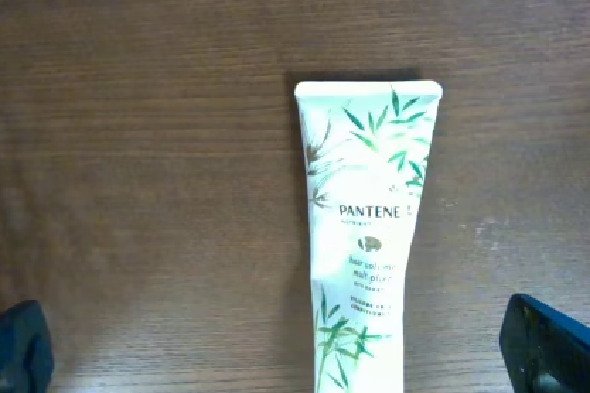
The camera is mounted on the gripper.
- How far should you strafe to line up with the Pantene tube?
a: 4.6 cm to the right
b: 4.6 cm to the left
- a
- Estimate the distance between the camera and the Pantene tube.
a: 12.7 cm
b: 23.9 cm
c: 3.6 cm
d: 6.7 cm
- b
